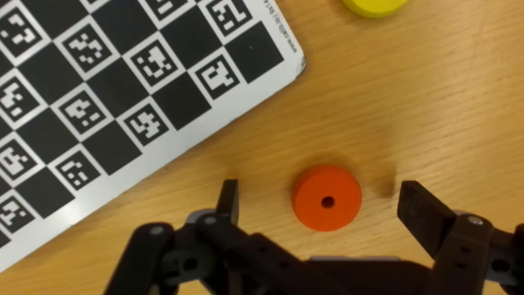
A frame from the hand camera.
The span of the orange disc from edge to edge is 0.04 m.
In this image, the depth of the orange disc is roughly 0.16 m.
